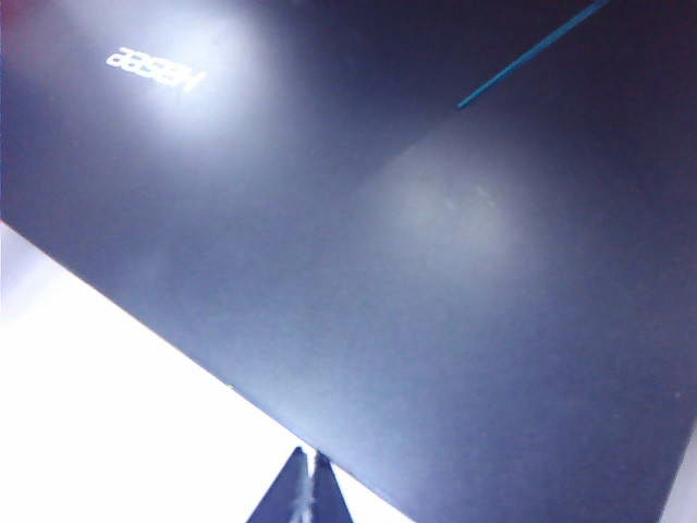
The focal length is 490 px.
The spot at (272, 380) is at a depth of 11.8 centimetres.
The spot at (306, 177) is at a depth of 15.3 centimetres.
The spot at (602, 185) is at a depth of 13.4 centimetres.
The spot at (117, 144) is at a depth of 18.0 centimetres.
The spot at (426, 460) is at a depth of 10.4 centimetres.
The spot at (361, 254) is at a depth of 13.4 centimetres.
